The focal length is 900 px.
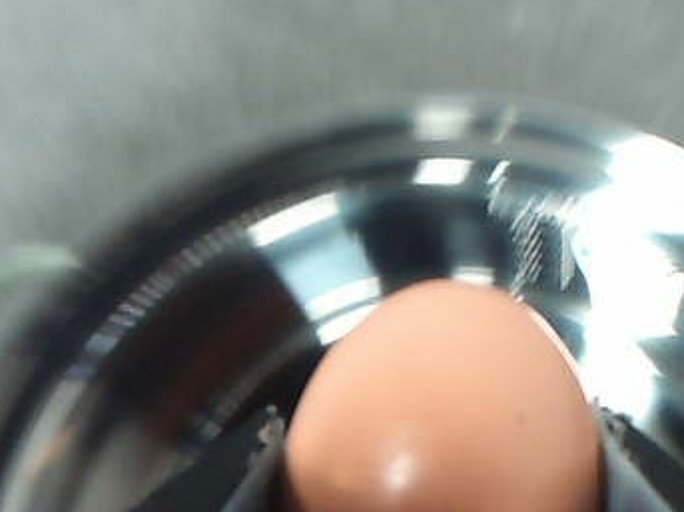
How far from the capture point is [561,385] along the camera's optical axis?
0.385 ft

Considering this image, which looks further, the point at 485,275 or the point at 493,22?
the point at 493,22

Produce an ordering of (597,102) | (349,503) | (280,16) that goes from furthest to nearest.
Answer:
(280,16), (597,102), (349,503)

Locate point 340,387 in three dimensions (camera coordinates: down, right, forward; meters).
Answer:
(0.017, 0.000, 0.117)

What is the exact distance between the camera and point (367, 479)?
0.349 feet

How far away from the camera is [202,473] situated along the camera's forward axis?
0.109 meters

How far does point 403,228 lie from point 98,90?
10.21 inches

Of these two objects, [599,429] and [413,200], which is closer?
[599,429]

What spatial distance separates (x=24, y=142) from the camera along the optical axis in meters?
0.457

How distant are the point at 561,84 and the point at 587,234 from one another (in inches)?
7.88

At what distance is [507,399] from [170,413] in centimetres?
18.0

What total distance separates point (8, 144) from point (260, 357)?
0.773ft

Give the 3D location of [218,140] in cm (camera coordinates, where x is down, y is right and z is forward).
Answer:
(-5.5, -5.8, 43.5)

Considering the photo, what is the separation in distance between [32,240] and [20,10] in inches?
5.65

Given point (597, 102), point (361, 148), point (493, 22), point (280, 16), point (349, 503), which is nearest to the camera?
point (349, 503)

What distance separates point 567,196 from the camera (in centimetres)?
22.4

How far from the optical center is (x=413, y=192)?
0.245 meters

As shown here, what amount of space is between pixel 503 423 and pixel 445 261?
0.507 feet

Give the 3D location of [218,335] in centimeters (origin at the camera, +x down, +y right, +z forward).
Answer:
(2.3, -3.6, 27.0)

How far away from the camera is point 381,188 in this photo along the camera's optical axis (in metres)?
0.246

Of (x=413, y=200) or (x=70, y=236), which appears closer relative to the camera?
(x=413, y=200)

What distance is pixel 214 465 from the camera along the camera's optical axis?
11.1cm

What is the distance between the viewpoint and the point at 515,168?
22.8 centimetres
